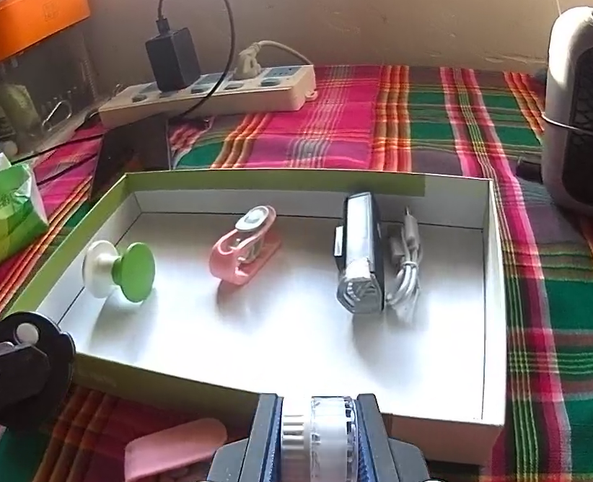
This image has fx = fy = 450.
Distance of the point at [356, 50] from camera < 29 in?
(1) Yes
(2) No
(1)
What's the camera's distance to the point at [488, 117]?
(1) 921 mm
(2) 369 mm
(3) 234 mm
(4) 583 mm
(2)
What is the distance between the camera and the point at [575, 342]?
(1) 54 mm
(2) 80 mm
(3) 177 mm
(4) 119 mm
(3)
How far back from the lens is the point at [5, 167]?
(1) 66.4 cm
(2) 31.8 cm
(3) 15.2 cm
(2)
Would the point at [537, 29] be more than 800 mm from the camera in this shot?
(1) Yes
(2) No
(2)
